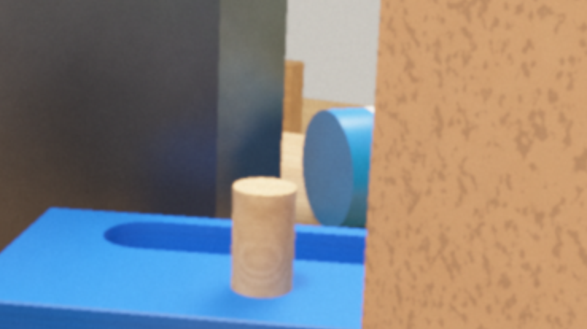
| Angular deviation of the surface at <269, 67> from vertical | 0 degrees |
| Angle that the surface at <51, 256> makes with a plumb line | 90 degrees |
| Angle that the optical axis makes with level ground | 14 degrees |
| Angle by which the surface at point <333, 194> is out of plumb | 0 degrees |
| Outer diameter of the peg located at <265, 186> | 1.4cm |
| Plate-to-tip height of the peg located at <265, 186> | 2.4cm |
